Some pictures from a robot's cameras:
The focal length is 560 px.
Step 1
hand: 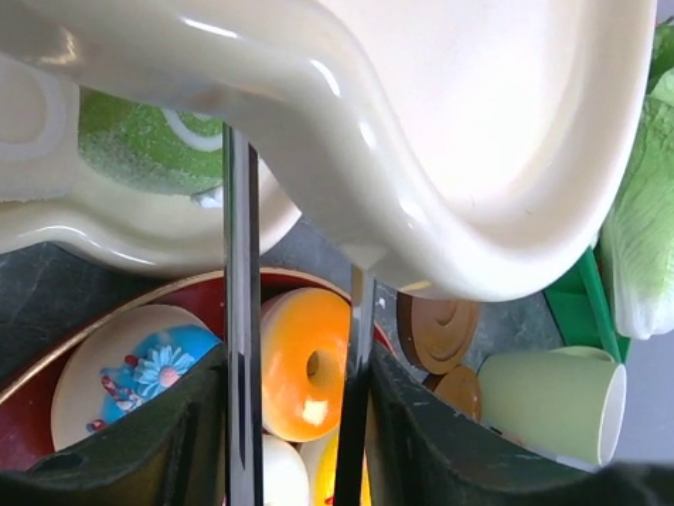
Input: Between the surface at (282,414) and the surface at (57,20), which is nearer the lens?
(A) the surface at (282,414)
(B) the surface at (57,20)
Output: B
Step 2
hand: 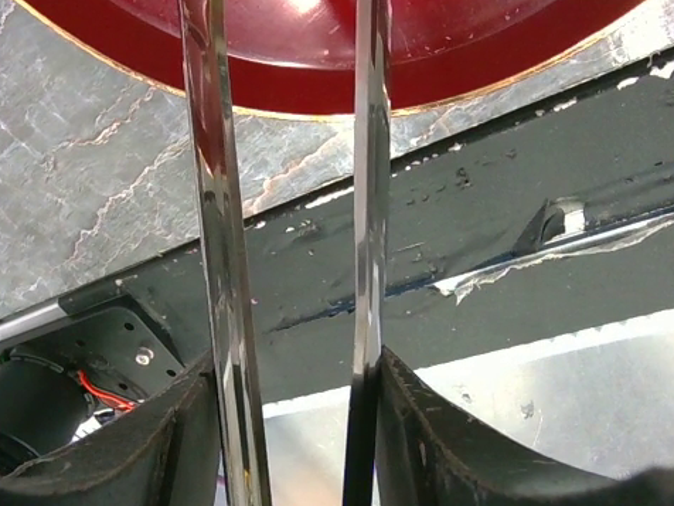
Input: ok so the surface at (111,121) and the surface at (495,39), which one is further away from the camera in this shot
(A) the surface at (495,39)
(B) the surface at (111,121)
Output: B
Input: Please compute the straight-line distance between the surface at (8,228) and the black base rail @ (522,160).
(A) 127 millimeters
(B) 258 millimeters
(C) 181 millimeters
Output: B
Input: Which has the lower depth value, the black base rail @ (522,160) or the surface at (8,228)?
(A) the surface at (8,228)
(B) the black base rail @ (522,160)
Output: B
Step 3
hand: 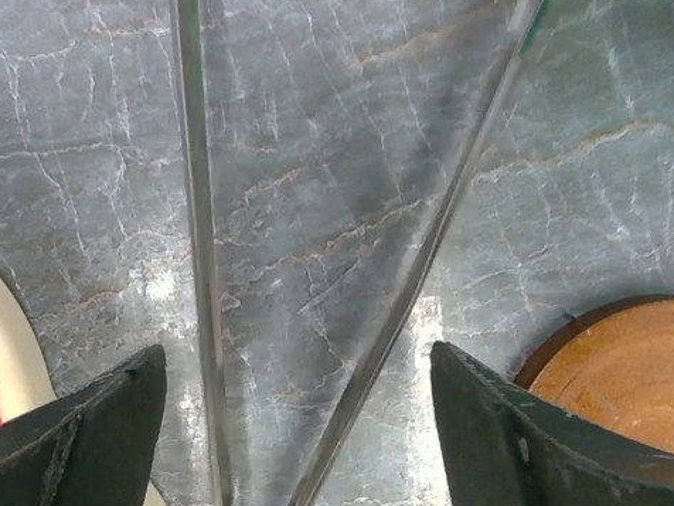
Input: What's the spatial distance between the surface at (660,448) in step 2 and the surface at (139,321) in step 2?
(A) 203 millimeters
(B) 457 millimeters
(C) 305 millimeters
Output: C
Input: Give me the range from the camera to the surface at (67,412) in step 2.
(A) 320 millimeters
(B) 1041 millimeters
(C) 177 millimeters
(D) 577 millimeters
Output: A
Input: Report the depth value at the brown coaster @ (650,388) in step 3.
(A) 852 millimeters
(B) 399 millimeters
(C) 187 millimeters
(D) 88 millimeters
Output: C
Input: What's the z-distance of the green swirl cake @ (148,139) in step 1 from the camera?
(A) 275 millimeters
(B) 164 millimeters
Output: B
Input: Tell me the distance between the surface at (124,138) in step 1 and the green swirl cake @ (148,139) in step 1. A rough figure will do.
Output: 7 millimeters
